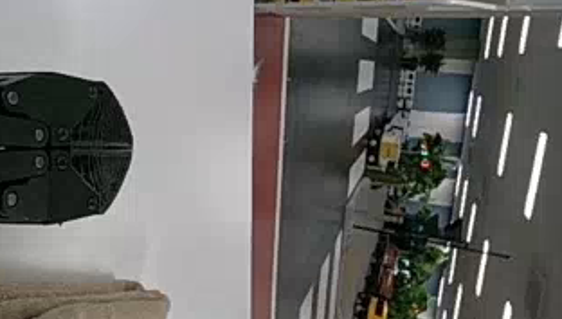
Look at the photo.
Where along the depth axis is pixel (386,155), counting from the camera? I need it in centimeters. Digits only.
933.3

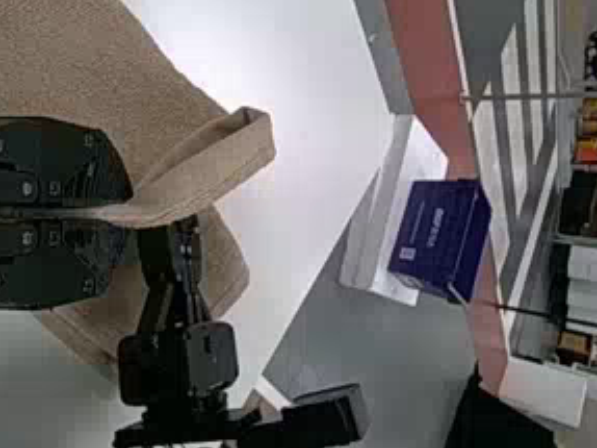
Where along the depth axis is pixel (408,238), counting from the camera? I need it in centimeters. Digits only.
223.8

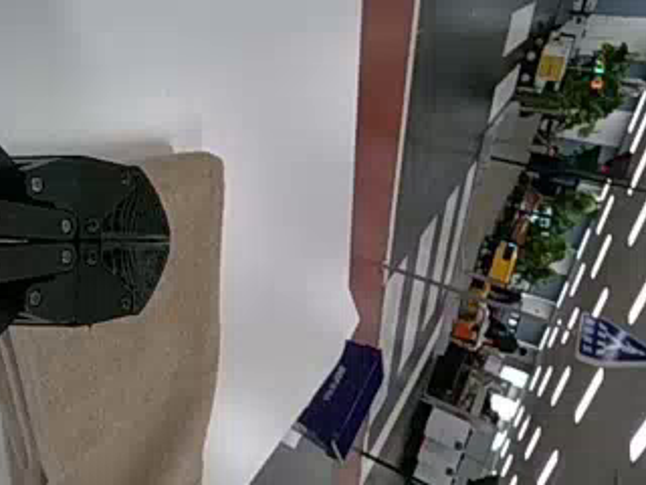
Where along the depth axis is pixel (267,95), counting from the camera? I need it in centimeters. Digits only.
42.7

